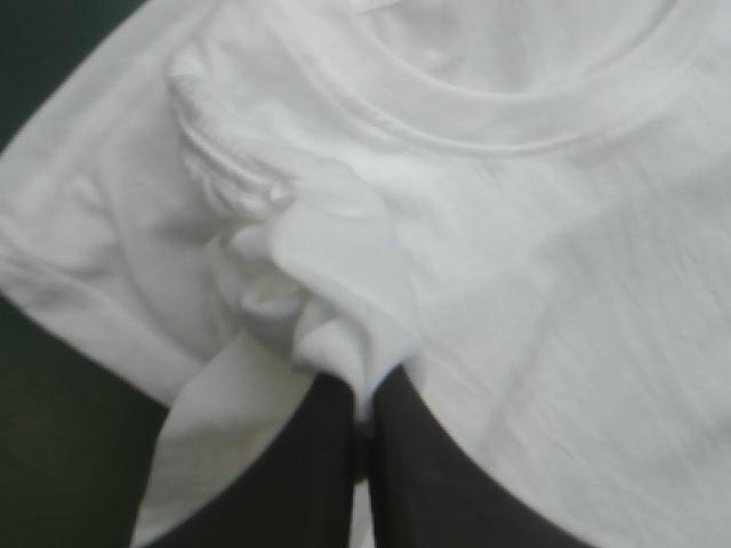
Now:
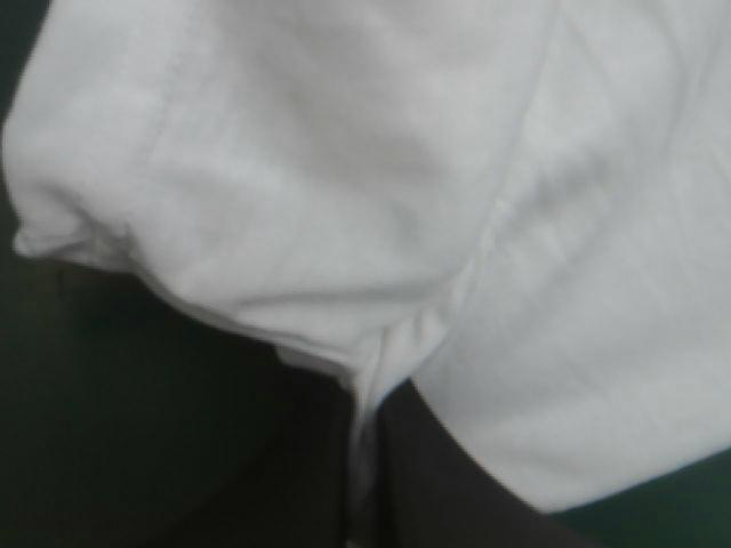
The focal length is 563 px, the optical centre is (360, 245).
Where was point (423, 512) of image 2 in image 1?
on the gripper
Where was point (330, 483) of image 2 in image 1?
on the gripper
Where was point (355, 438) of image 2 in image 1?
on the gripper
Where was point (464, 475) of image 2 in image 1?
on the gripper
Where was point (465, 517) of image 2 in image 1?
on the gripper
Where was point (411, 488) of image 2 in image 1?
on the gripper
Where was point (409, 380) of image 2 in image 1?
on the gripper
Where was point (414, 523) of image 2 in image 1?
on the gripper
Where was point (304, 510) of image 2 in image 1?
on the gripper
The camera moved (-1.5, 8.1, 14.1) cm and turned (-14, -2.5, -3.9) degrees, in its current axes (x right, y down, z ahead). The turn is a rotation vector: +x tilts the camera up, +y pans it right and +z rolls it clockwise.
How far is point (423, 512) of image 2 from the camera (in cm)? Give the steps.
Match in image 1: it moves with the camera, so can't triangulate
Depth: about 6.5 cm
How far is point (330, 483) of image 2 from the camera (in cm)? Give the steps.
Match in image 1: it moves with the camera, so can't triangulate
Depth: about 7.2 cm
